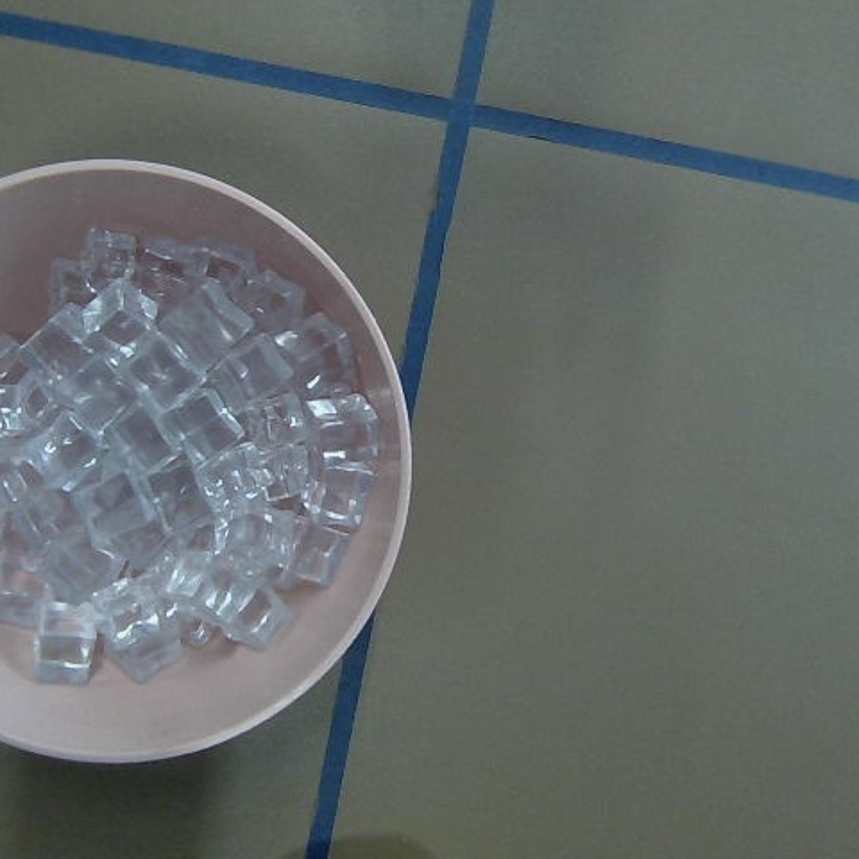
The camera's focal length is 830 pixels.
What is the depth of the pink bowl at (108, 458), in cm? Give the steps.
Actual size ≈ 20.0 cm
Edges: (108, 161), (108, 761)
Size in pixels = 761 − 161 = 600 px
Depth = focal length × actual size / size in pixels = 830 × 20.0 / 600 = 27.7 cm
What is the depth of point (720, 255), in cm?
37.1
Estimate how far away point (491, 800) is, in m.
0.377
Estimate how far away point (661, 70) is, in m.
0.369
